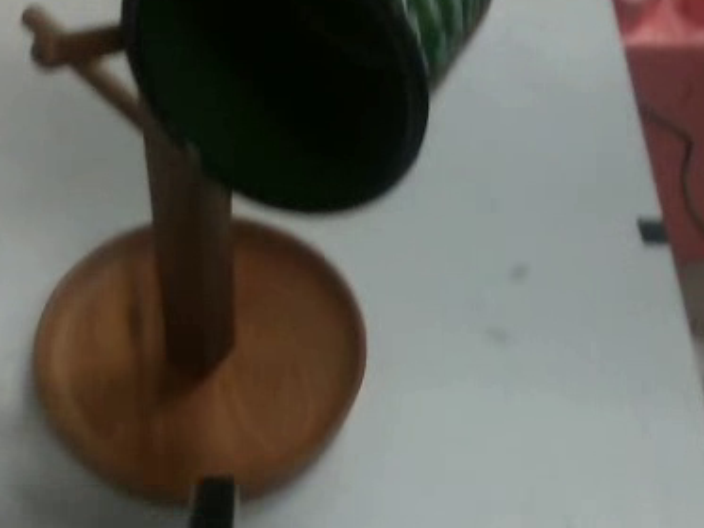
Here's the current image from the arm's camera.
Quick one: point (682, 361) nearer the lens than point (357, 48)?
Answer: No
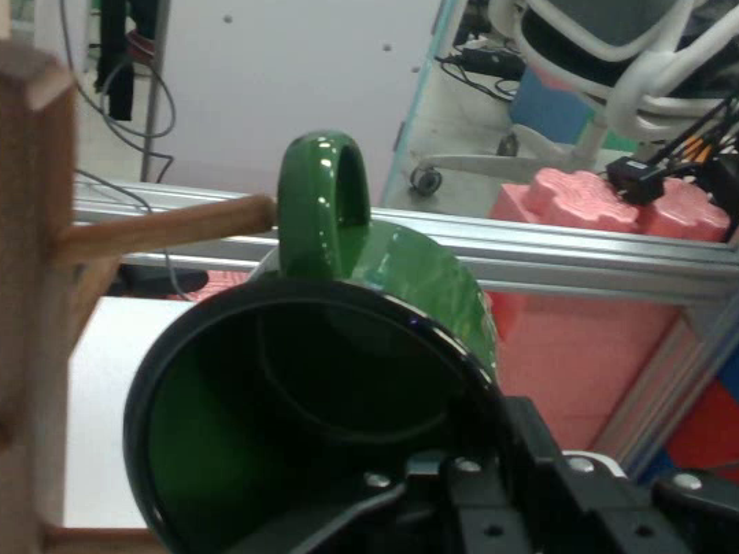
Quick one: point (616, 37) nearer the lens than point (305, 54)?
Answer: No
